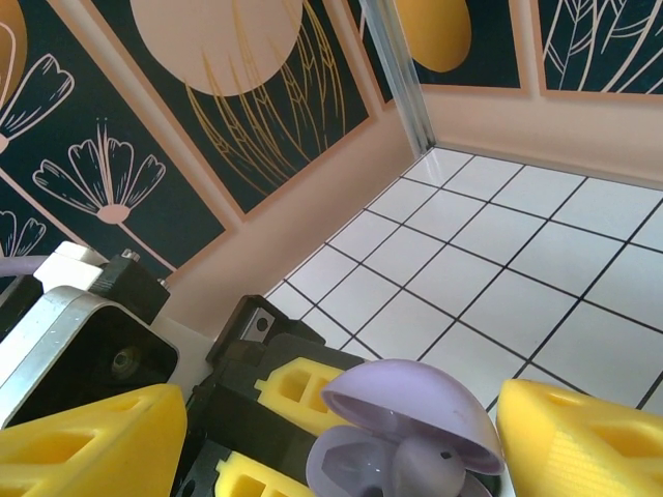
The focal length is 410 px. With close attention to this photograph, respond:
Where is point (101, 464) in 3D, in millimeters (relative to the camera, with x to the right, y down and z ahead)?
(-36, 33, 63)

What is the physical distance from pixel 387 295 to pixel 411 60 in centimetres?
45.7

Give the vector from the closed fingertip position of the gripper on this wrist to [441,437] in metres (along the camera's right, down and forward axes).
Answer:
(0.026, 0.012, 0.008)

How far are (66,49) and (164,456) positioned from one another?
59.5 cm

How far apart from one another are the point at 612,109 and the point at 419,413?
60.9 centimetres

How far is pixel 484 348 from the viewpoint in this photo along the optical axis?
475 millimetres

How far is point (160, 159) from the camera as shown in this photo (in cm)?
61.1

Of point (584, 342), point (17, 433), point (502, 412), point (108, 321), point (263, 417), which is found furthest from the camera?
point (584, 342)

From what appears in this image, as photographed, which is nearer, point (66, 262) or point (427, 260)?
point (66, 262)

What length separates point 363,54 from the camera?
29.02 inches

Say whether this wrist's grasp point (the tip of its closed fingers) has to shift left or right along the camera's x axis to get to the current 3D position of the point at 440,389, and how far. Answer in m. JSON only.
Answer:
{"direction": "right", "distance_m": 0.024}

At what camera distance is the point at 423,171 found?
77.9 centimetres

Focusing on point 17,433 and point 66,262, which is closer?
point 17,433

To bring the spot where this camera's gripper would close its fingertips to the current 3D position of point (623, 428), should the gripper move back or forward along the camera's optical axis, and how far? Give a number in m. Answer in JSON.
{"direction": "back", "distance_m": 0.024}

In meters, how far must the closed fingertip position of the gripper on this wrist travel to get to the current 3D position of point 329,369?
0.043

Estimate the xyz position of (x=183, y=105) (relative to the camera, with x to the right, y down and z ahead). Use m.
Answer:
(-0.219, -0.219, 0.604)

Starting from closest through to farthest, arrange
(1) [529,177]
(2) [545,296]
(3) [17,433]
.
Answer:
(3) [17,433]
(2) [545,296]
(1) [529,177]

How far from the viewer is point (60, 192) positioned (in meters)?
0.552

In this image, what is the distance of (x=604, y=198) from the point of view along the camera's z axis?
1.812ft

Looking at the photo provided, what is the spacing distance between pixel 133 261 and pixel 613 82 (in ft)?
2.003

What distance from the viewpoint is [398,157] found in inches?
34.03

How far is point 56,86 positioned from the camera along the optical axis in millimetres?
512

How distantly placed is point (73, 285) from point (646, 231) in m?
0.590

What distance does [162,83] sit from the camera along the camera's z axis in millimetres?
578

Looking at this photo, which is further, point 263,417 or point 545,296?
point 545,296

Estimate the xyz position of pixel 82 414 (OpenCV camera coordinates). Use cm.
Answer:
(-4.6, 3.0, 7.6)

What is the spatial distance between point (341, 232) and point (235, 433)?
24.60 inches
